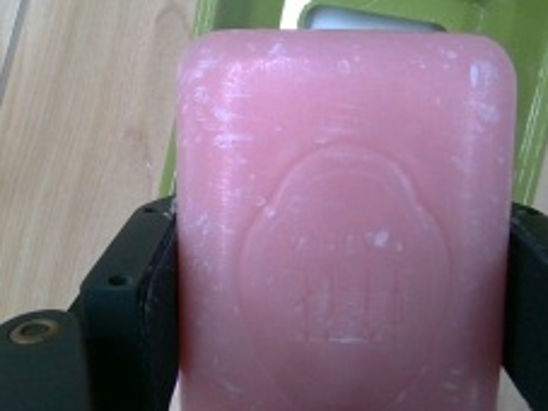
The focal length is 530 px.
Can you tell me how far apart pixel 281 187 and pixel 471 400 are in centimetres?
4.2

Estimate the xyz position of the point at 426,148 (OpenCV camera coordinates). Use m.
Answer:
(0.020, -0.008, 0.070)

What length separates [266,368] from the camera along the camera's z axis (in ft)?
0.23

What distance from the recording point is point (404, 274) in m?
0.07

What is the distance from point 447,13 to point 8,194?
151mm

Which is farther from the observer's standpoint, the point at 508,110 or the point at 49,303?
the point at 49,303

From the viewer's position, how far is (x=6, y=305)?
180 mm

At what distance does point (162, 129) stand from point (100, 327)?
113mm

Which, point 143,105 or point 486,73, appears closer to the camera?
point 486,73

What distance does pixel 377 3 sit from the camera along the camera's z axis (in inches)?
5.90

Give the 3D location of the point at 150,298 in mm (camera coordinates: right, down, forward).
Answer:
(-16, 12, 67)

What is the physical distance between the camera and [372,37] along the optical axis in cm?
7.3

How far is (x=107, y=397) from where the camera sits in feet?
0.23

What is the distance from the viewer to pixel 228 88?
0.07m

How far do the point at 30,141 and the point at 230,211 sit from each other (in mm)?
135

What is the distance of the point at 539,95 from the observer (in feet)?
0.40

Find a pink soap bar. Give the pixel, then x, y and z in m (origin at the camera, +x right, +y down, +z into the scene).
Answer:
(344, 264), at (0.009, 0.008, 0.068)

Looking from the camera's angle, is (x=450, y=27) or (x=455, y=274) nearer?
(x=455, y=274)
